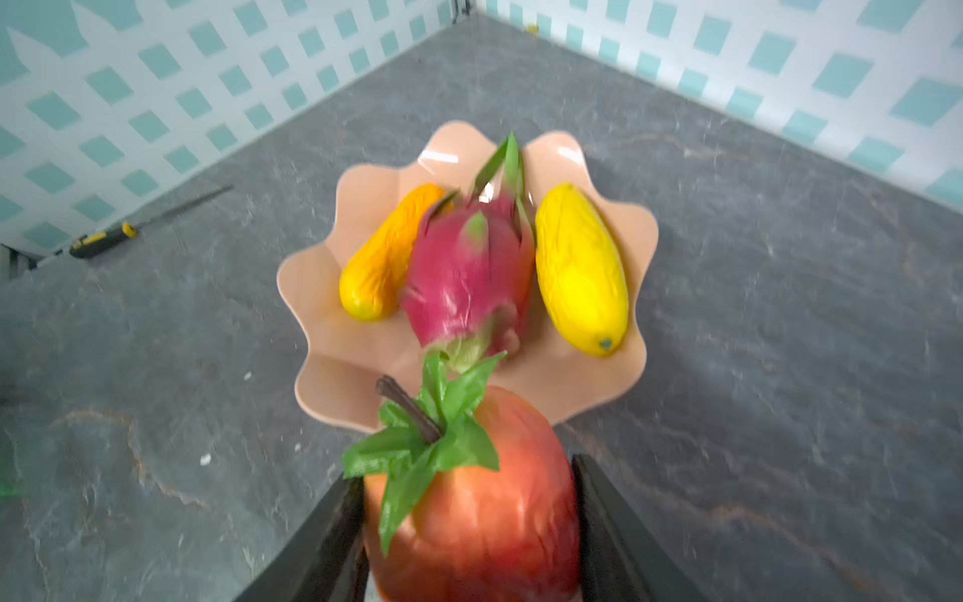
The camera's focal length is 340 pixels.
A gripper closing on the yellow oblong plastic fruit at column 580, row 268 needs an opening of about 4.7 centimetres.
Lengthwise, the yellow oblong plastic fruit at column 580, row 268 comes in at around 11.3 centimetres.
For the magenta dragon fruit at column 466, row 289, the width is 7.8 centimetres.
